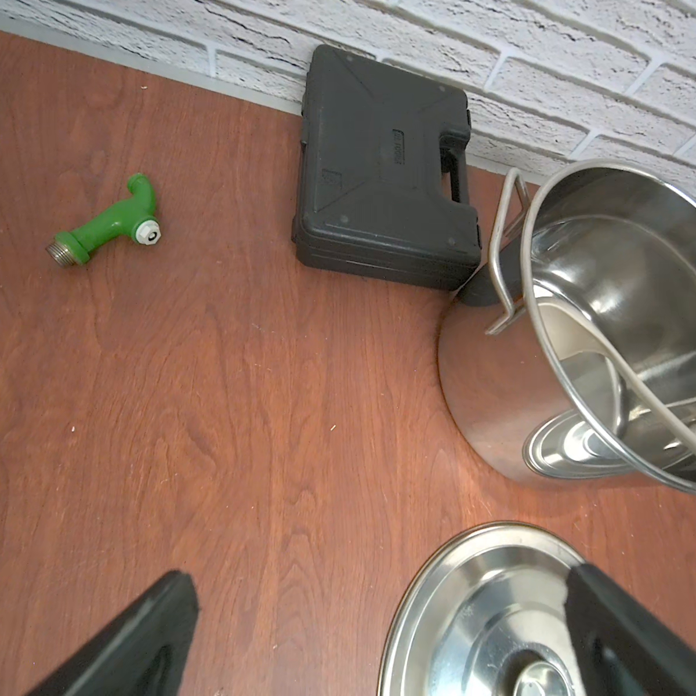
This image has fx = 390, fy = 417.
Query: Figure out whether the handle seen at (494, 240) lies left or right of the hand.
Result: right
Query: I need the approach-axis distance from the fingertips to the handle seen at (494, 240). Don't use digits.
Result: two hundred four millimetres
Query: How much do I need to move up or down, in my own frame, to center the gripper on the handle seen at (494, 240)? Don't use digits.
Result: thirty-six millimetres up
